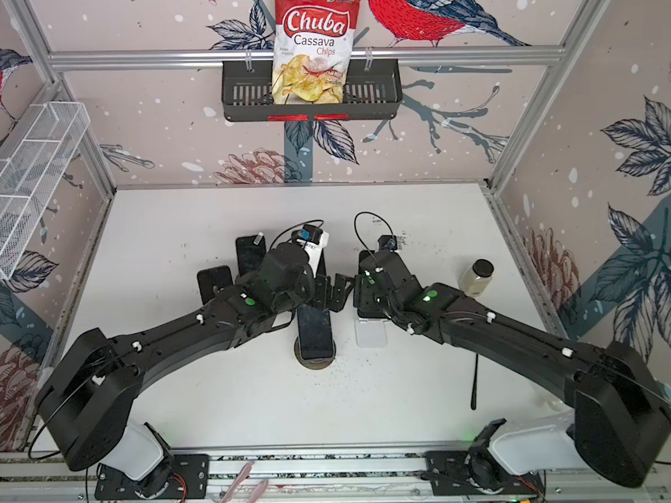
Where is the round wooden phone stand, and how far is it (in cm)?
(315, 364), 87.6 cm
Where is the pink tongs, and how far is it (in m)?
(240, 479), 0.723 m
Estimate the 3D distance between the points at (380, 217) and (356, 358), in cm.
33.9
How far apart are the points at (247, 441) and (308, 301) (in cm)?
32.2
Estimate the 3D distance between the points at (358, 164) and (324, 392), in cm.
67.2
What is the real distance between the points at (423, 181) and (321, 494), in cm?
90.4
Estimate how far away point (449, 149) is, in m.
1.192
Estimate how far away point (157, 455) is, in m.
0.624
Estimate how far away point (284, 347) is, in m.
0.909
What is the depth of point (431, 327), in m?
0.592
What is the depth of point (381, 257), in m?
0.673
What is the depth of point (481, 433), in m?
0.691
